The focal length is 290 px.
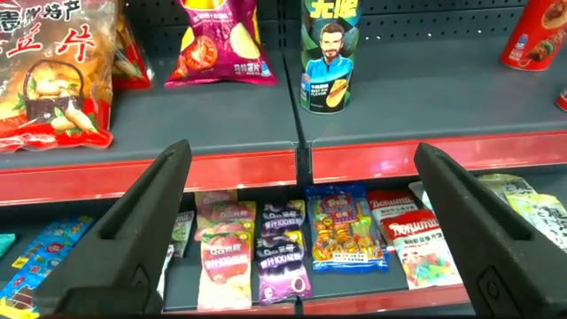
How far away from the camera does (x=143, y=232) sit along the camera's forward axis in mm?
87

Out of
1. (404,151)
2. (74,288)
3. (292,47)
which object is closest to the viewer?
(74,288)

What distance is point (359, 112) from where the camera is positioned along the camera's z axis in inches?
14.57

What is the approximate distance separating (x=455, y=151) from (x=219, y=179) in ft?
0.879

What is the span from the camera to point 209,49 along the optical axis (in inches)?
16.30

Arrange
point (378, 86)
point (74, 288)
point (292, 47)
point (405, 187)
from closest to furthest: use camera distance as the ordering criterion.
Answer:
point (74, 288) < point (378, 86) < point (292, 47) < point (405, 187)

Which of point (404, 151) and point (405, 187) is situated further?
point (405, 187)

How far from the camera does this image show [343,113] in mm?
370

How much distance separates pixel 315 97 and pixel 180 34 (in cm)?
32.1

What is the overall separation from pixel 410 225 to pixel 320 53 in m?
0.524

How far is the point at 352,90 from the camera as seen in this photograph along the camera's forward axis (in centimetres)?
42.0

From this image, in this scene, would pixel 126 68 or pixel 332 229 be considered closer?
pixel 126 68

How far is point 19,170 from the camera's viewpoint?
1.079 ft

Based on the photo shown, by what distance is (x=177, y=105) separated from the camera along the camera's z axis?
0.408 metres

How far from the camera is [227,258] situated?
2.157 ft

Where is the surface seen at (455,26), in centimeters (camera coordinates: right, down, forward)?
(33.4, -26.7, 56.1)

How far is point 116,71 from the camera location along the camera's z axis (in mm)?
442

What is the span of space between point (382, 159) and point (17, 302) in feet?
2.971

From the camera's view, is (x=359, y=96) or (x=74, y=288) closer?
(x=74, y=288)

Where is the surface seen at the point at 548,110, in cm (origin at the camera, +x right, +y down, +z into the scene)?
(33.1, -6.7, 36.2)

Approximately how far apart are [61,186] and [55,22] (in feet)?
0.682

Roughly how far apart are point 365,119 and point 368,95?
0.067 meters

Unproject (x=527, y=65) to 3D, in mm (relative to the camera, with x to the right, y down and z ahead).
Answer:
(383, -156, 456)
